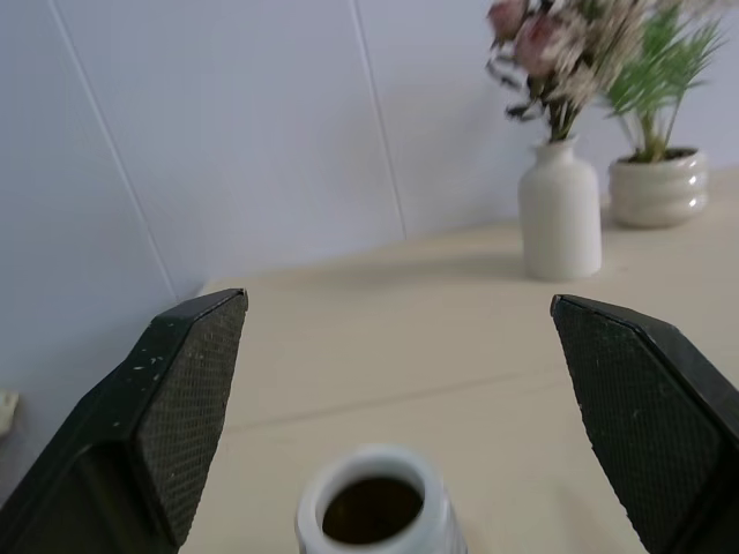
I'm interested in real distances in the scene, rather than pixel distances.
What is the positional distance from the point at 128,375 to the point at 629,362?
0.079 metres

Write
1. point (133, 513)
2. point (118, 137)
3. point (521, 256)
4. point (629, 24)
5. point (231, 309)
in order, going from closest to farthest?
point (133, 513) → point (231, 309) → point (629, 24) → point (521, 256) → point (118, 137)

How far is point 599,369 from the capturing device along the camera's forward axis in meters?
0.083

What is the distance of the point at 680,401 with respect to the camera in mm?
64

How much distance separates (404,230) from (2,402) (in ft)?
2.401

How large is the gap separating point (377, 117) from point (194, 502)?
66.1cm

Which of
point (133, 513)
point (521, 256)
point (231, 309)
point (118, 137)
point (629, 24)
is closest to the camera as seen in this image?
point (133, 513)

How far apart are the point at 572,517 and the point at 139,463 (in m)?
0.212

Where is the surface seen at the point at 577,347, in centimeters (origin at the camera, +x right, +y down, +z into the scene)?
(4.2, 1.4, 9.2)

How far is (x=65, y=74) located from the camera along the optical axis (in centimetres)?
64.3

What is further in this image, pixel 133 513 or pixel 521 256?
pixel 521 256

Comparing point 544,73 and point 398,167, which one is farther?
point 398,167

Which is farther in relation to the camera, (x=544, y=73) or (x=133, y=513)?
(x=544, y=73)

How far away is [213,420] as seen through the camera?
0.264 feet

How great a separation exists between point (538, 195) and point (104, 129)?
0.629m

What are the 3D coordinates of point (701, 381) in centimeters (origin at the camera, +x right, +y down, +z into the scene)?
(4.8, 1.5, 6.4)

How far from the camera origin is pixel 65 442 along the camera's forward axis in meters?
0.057

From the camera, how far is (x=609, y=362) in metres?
0.080

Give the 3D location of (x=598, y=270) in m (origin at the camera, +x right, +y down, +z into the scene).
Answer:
(0.228, -0.007, 0.449)

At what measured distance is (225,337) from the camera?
90mm

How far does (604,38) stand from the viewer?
0.398 m

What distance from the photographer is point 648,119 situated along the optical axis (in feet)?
1.716
